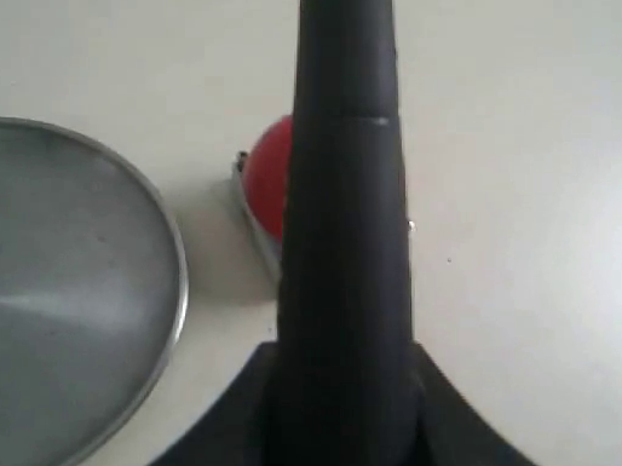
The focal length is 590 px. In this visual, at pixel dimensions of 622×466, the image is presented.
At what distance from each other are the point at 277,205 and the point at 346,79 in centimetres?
21.8

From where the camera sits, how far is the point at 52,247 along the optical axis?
1.083 feet

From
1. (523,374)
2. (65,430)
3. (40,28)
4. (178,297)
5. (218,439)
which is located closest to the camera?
(218,439)

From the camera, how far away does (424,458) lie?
0.075m

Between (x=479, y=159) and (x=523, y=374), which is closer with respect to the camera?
(x=523, y=374)

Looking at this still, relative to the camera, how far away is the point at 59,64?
1.286ft

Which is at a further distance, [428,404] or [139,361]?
[139,361]

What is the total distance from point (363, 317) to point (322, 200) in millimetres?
18

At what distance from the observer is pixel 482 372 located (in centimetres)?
33.7

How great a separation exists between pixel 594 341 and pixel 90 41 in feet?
1.233

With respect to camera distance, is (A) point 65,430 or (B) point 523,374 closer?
(A) point 65,430

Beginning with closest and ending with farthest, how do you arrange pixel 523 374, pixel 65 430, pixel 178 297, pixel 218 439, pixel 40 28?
1. pixel 218 439
2. pixel 65 430
3. pixel 178 297
4. pixel 523 374
5. pixel 40 28

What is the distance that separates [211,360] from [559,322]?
0.685 feet

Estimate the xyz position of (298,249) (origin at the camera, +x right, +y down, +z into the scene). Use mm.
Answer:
(-2, 3, 88)

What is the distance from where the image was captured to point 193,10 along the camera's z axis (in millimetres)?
434

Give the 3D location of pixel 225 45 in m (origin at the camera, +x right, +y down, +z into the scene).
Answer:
(-0.060, -0.133, 0.424)

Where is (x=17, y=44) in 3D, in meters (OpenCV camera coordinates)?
(-0.188, -0.122, 0.394)

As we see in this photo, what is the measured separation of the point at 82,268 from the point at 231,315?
0.272 ft

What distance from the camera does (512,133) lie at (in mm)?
427

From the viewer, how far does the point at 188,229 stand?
1.150 ft

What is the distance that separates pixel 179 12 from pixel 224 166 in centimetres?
13.4

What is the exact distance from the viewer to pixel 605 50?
48.8cm

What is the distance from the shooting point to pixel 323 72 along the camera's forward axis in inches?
3.72
